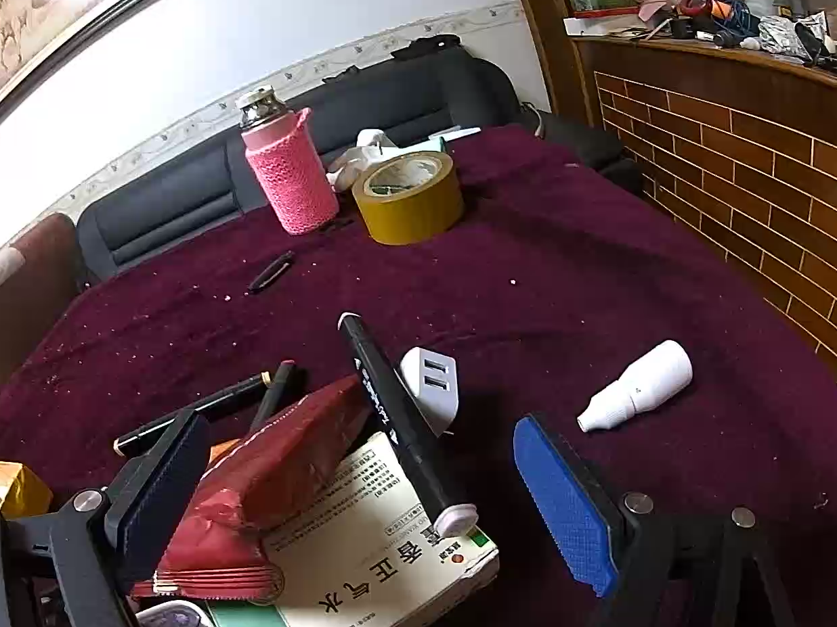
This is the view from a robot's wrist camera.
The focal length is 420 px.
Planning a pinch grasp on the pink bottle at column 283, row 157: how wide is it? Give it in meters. 0.078 m
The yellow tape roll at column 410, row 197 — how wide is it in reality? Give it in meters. 0.098 m
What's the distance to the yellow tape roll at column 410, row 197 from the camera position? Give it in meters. 0.372 m
